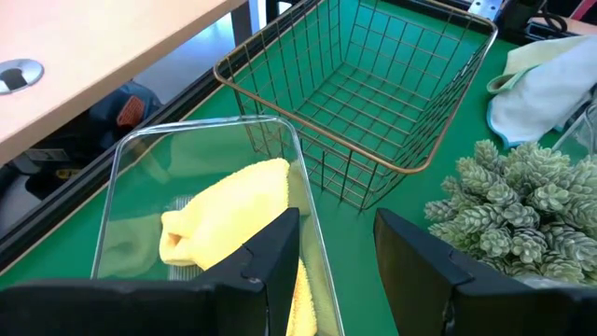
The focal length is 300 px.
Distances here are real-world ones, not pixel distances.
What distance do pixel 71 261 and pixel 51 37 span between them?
418mm

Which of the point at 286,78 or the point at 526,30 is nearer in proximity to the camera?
the point at 286,78

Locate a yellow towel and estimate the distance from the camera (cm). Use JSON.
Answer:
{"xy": [229, 210], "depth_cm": 24.7}

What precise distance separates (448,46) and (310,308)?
542mm

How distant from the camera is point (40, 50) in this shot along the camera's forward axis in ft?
1.587

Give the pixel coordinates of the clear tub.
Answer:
(140, 196)

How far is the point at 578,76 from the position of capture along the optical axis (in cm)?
40.0

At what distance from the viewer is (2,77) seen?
43.5 centimetres

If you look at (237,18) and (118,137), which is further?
(118,137)

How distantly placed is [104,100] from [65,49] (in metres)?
0.421

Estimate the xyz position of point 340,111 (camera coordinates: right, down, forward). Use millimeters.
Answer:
(60, -90, 458)

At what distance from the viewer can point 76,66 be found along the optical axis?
465mm

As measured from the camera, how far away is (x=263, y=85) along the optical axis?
0.478 m

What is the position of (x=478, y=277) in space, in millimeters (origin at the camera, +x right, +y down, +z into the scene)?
(36, 22, 60)

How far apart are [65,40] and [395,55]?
1.857 feet

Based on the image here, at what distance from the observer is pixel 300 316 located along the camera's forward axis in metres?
0.239

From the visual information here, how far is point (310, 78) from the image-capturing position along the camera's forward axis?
49.4cm

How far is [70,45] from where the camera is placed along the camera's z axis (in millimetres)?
496

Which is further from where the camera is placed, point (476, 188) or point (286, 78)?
point (286, 78)
